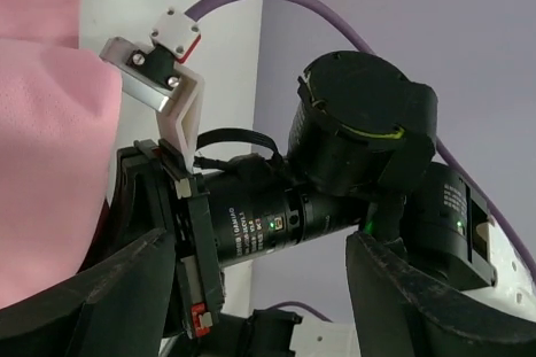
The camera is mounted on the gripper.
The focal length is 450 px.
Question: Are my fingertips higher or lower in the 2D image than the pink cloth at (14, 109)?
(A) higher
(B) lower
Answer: (B)

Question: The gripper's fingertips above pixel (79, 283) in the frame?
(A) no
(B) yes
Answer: (B)

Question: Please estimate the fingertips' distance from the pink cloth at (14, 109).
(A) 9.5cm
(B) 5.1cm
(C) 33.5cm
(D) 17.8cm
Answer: (A)

